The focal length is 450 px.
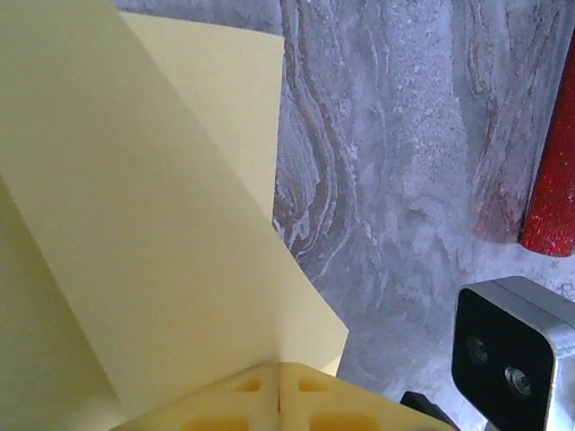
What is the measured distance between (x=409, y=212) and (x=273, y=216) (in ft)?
0.292

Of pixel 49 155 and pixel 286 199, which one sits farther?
pixel 286 199

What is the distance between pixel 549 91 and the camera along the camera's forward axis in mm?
349

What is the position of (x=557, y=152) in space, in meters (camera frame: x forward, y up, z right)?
(0.344, 0.048, 0.205)

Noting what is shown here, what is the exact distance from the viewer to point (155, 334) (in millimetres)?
80

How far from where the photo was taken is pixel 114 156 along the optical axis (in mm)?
71

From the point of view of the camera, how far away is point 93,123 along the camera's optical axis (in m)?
0.068

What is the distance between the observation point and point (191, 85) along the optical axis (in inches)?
3.52

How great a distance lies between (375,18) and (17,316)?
12.6 centimetres

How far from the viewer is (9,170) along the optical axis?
63 millimetres

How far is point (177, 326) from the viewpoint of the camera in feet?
0.264

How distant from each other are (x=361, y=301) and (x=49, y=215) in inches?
5.09

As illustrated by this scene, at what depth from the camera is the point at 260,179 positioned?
11.3 cm

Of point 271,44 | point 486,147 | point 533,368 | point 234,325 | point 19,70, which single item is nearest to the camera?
point 19,70

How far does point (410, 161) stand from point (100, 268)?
0.137 meters

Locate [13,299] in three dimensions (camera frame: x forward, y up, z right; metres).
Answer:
(0.068, -0.013, -0.044)

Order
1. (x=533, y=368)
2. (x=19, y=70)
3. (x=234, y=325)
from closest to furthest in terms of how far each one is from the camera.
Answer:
(x=19, y=70) → (x=234, y=325) → (x=533, y=368)

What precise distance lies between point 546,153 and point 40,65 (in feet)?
1.232

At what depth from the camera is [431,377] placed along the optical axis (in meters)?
0.272

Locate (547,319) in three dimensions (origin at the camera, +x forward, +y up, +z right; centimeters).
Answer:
(12.9, -3.0, 7.4)

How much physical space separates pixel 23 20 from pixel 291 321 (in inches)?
2.74

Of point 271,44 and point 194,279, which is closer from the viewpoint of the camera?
point 194,279

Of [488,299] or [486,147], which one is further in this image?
[486,147]
